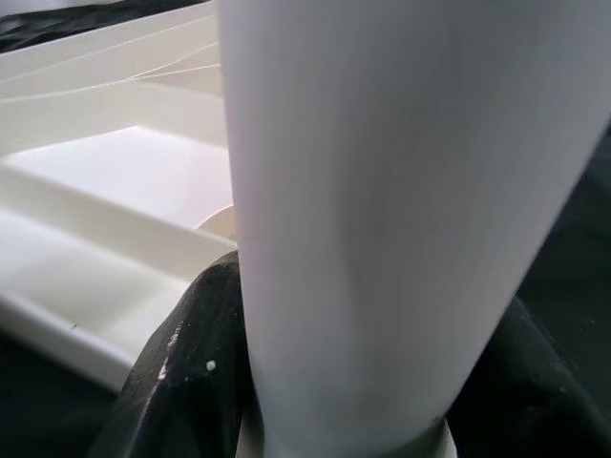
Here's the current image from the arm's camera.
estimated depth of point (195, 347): 6 centimetres
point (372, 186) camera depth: 5 centimetres
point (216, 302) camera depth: 6 centimetres
